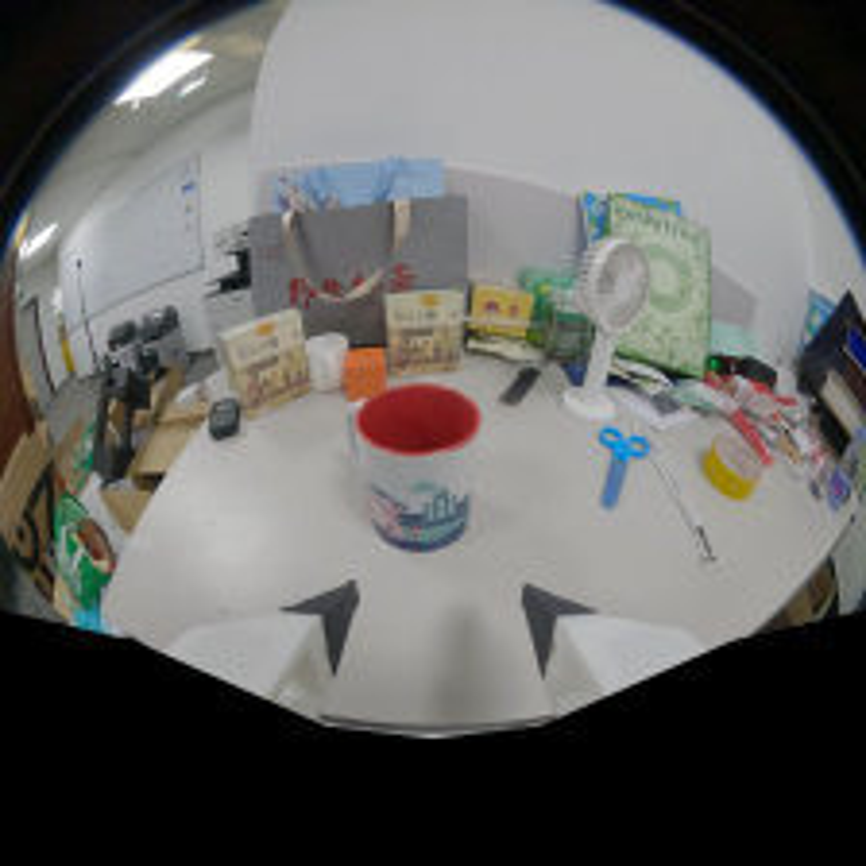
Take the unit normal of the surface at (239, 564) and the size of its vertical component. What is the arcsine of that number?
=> 90 deg
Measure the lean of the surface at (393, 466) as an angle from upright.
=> 1 deg
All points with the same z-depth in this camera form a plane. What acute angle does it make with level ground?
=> 53 deg
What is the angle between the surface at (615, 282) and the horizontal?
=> 81 deg
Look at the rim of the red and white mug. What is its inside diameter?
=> 75 millimetres
